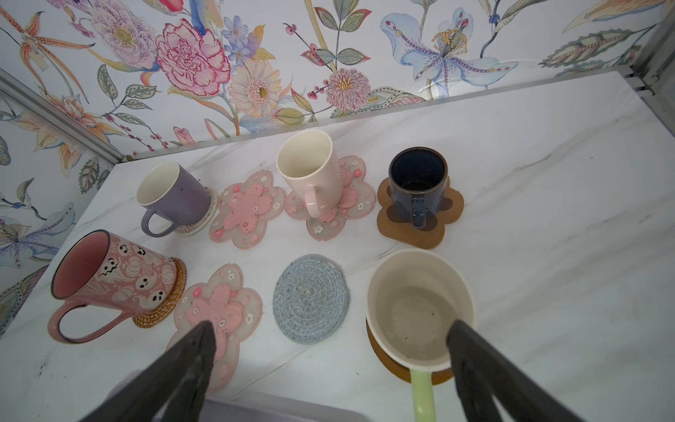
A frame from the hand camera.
**The grey knitted coaster: how wide? Report lengths in inches. Digits only.**
4.3

**Which is the closer of the two, the grey knitted coaster or the light green mug at (416, 310)?**
light green mug

**Give me the range from the camera to the pink mug at (117, 281). Report lengths in inches. Digits only.**
12.4

